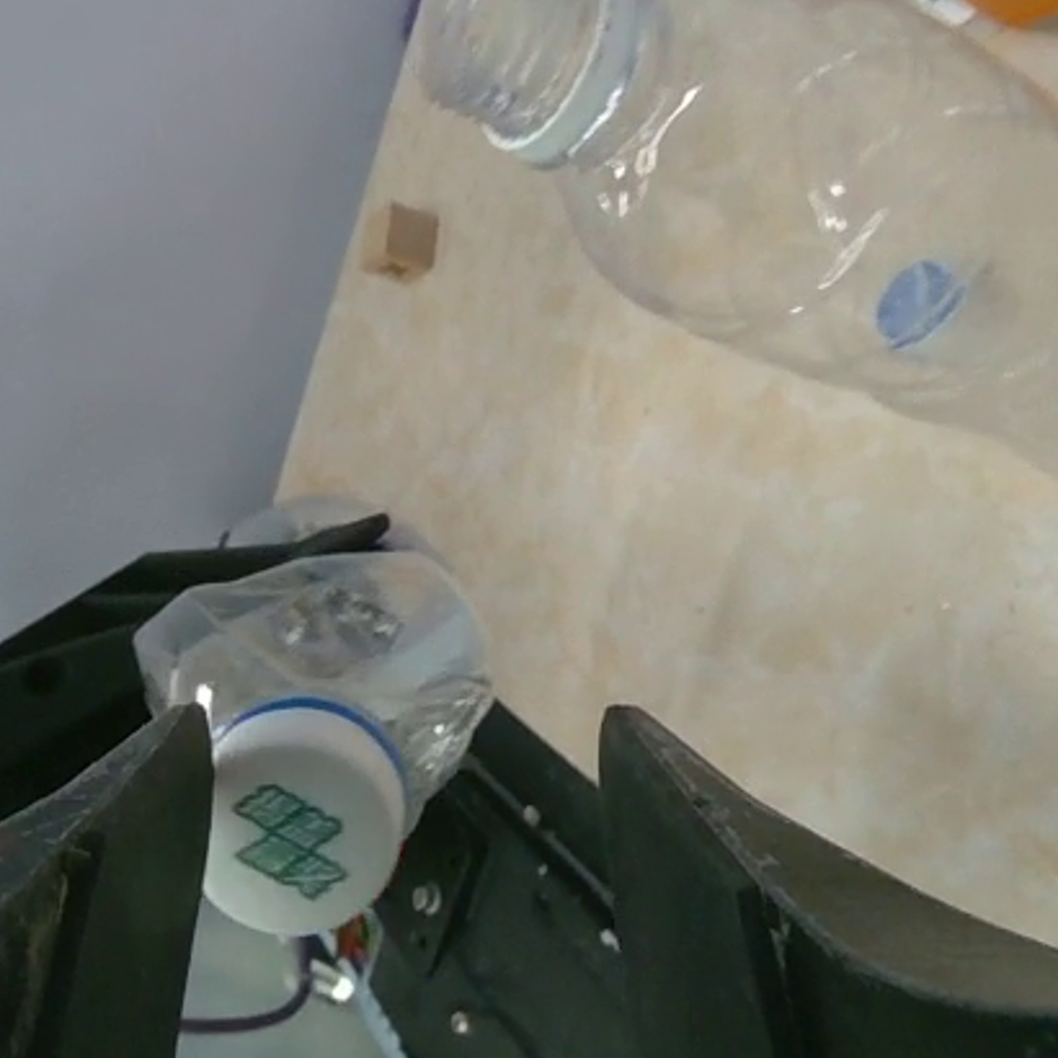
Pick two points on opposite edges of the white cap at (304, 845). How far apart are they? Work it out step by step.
Real size ≈ 3.2 cm
Endpoints: (298, 932), (316, 698)
Apparent size = √((316 − 298)² + (932 − 698)²) = 235 px
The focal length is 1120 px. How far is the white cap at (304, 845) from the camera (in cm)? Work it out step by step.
Distance from the camera = focal length × real size ÷ apparent size = 1120 × 3.2 ÷ 235 = 15.3 cm
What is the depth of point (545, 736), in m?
0.45
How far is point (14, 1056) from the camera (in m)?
0.07
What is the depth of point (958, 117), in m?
0.17
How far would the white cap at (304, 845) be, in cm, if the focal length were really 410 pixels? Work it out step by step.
Distance from the camera = focal length × real size ÷ apparent size = 410 × 3.2 ÷ 235 = 5.6 cm
